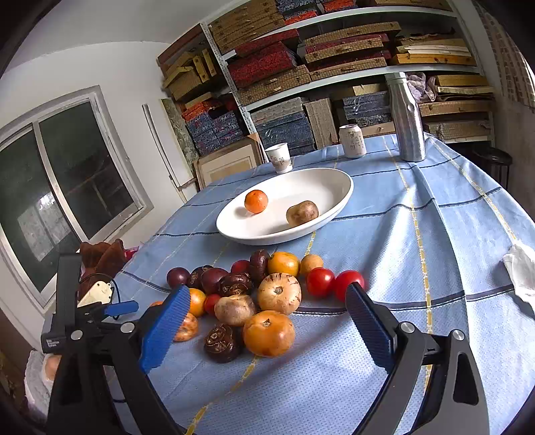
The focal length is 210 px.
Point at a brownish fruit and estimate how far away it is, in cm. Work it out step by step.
Position in the image: (302, 212)
Endpoints: (287, 219), (316, 206)
Size in the image = √((316 - 287)² + (219 - 206)²) = 32 px
Physical size ≈ 4.5 cm
Distance = focal length · physical size / size in the image = 210 · 4.5 / 32 = 29.5 cm
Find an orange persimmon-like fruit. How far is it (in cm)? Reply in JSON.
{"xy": [268, 333], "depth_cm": 15.1}
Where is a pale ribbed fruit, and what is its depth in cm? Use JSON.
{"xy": [279, 293], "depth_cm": 19.2}
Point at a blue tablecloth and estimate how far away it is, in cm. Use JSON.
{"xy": [418, 254], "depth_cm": 18.4}
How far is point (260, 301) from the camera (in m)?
0.19
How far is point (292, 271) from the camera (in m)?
0.22
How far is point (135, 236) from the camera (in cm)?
123.8
